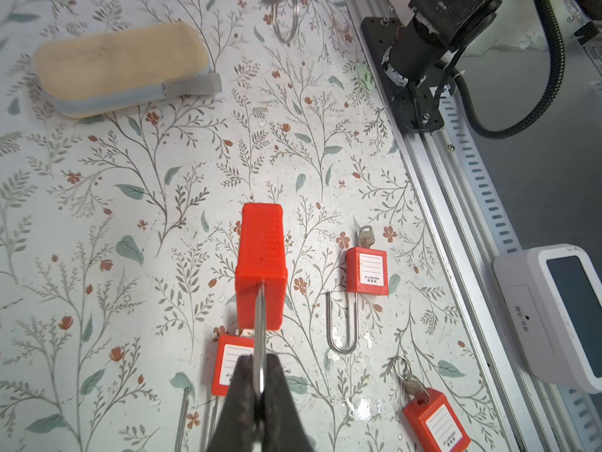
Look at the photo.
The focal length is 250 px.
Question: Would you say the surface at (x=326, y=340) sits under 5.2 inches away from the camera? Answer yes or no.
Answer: no

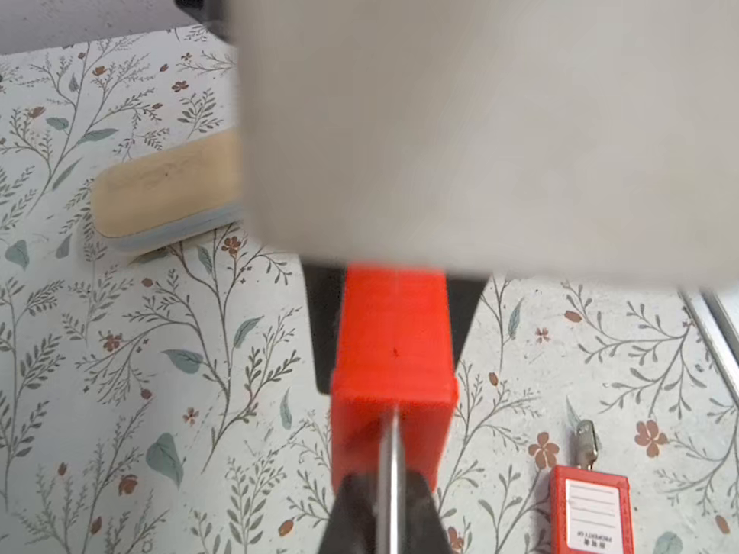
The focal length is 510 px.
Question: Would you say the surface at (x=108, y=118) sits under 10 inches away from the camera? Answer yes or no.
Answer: no

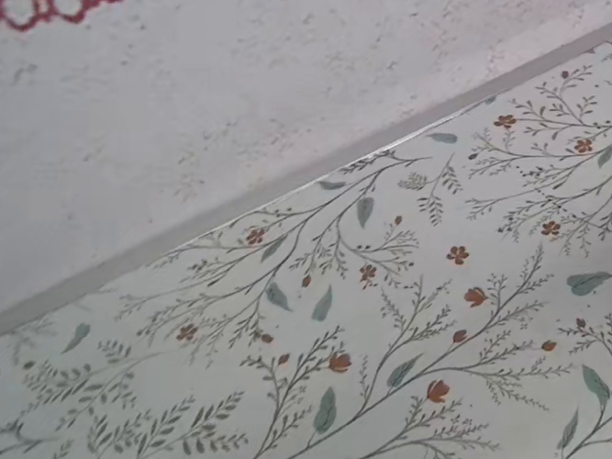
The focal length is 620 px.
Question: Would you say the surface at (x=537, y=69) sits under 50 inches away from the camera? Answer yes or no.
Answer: yes

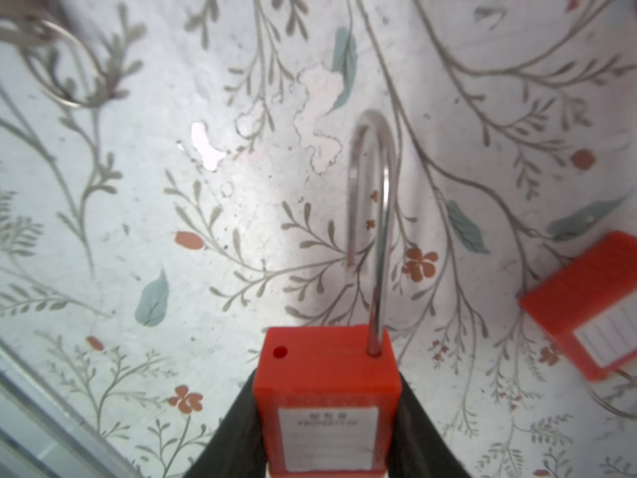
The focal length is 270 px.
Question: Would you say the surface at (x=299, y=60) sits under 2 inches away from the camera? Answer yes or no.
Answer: no

